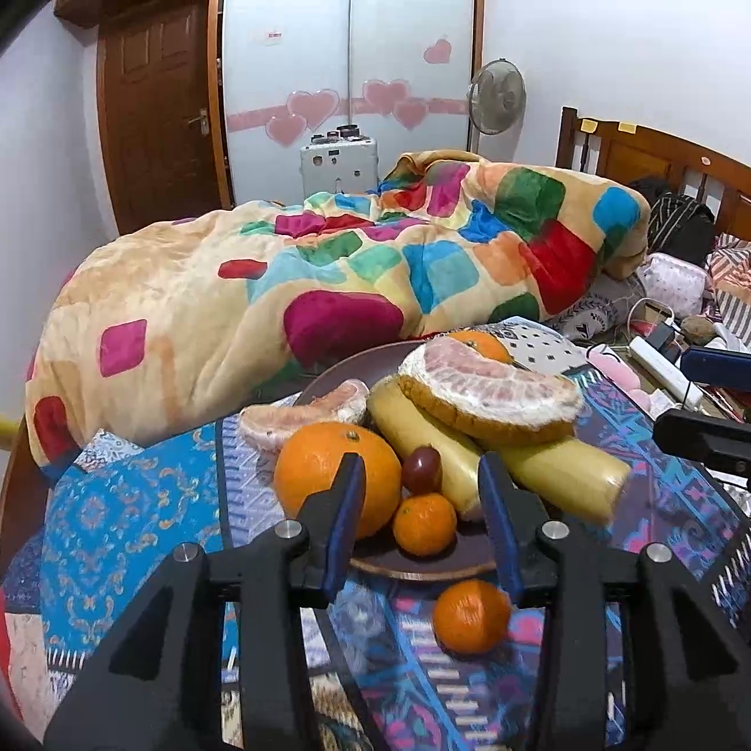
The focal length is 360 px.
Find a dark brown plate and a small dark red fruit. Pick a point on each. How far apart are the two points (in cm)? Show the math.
Dark brown plate: at (379, 554), depth ~ 16.3 cm
Small dark red fruit: at (420, 478), depth ~ 17.0 cm
Offset across the image ~ 4.5 cm
Depth offset = 17.0 - 16.3 = 0.7 cm
Straight-line distance = sqrt(offset across the image**2 + depth offset**2) = sqrt(4.5**2 + 0.7**2) = 4.6 cm
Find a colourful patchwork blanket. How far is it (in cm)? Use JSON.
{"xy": [177, 319], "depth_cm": 40.2}
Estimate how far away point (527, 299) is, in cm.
54.3
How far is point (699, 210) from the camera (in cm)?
76.6
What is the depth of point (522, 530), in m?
0.08
